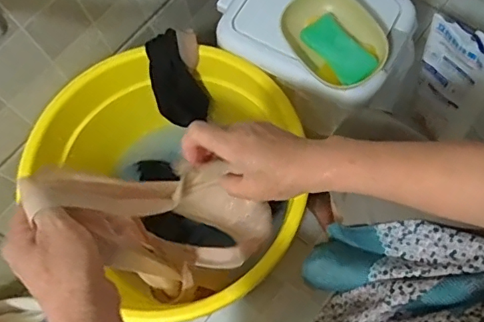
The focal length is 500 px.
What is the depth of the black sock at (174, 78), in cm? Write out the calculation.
Opposite edges: (166, 30), (188, 126)
Real size ≈ 14.6 cm
Apparent size = √((188 − 166)² + (126 − 30)²) = 98 px
Distance = focal length × real size / apparent size = 500 × 14.6 / 98 = 74.5 cm
